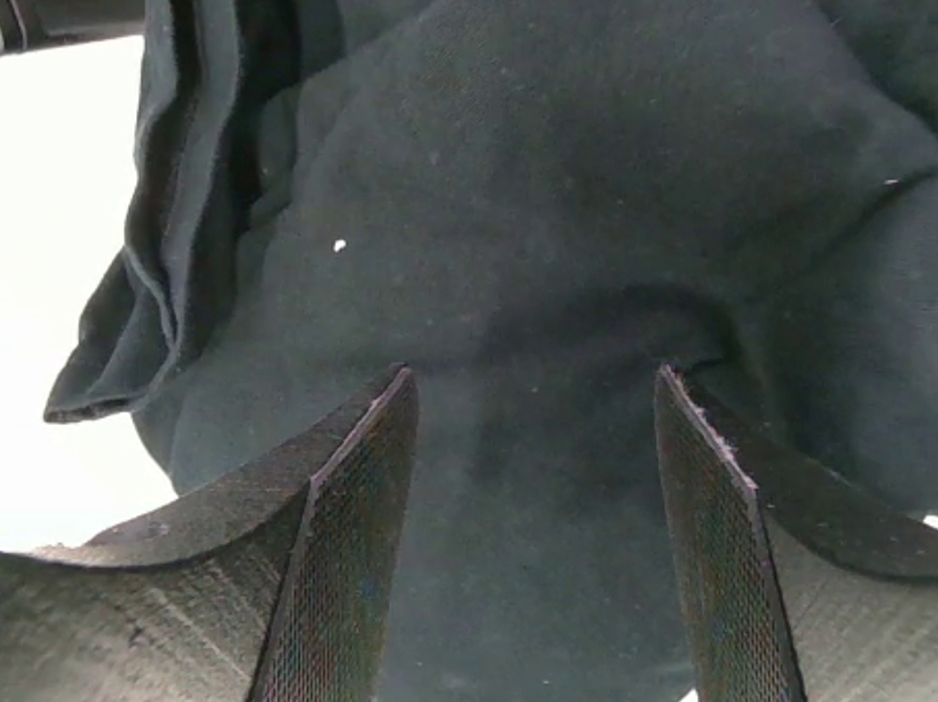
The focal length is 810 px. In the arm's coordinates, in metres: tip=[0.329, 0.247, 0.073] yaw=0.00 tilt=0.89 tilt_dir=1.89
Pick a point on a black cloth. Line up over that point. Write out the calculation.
Black cloth: pixel (798, 98)
Going straight down, the gripper lands at: (575, 368)
Offset right in the image ≈ 0.045 m
Offset up in the image ≈ 0.053 m
Image right, in the arm's axes = (cos(yaw), sin(yaw)) = (cos(0.00), sin(0.00)) = (1.000, 0.000)
Image up, in the arm's axes = (-sin(yaw), cos(yaw)) = (0.000, 1.000)
Move = offset right · image right + offset up · image up = 0.045 · (1.000, 0.000) + 0.053 · (0.000, 1.000) = (0.045, 0.053) m
New position = tip + move = (0.329, 0.247) + (0.045, 0.053) = (0.374, 0.300) m
Length of the move = √(0.045² + 0.053²) = 0.070 m
Lined up to begin with (within 0.02 m)? 0.070 ≥ 0.02, so no
